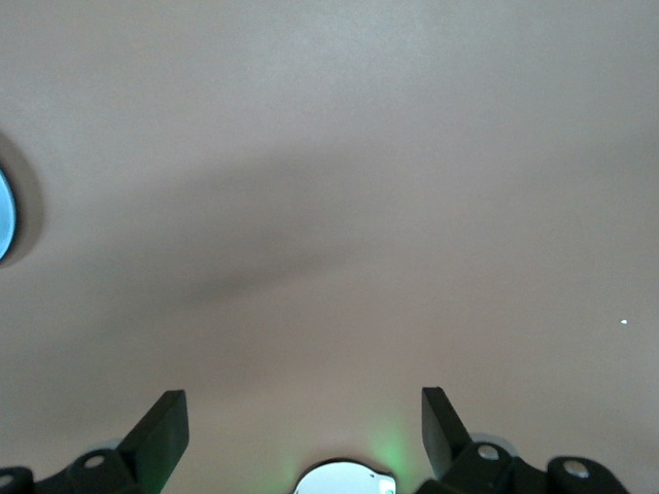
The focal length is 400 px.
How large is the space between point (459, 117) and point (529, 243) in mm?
193

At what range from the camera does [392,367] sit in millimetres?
577

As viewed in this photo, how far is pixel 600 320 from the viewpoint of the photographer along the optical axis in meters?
0.573

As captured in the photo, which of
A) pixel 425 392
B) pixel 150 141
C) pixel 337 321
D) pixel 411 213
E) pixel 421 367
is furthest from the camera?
pixel 421 367

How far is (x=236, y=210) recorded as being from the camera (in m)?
0.481

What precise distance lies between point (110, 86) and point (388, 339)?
458 millimetres

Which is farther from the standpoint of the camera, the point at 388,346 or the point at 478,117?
the point at 388,346

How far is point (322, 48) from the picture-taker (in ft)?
1.393

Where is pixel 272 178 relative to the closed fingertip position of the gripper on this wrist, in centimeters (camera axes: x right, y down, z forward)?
(-5.9, -14.2, 30.6)

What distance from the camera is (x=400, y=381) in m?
0.587

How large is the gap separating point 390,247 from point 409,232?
0.030 m

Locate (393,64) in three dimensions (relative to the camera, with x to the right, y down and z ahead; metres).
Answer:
(0.068, -0.202, 0.434)

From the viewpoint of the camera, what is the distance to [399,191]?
486 mm

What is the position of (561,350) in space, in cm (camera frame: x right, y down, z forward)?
(34.1, 15.1, 58.7)

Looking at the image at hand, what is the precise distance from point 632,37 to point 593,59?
45 millimetres

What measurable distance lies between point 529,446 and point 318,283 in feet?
1.514

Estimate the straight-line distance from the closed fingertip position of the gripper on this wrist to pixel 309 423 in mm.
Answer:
485

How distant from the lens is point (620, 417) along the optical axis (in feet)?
2.107

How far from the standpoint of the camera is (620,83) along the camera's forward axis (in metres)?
0.457

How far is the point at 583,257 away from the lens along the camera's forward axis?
1.753ft

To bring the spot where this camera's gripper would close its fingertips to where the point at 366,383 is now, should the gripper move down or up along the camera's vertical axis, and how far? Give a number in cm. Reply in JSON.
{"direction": "down", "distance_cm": 13.8}

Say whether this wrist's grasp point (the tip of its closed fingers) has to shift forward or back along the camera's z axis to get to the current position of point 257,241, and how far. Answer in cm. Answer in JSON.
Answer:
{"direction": "forward", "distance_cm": 33.2}

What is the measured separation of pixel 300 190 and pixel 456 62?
0.743 feet

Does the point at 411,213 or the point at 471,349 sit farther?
the point at 471,349

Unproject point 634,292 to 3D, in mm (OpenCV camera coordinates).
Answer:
(430, 63, 560)

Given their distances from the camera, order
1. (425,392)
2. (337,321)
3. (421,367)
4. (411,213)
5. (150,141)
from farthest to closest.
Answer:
(421,367) → (337,321) → (411,213) → (150,141) → (425,392)

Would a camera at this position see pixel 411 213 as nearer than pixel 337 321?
Yes
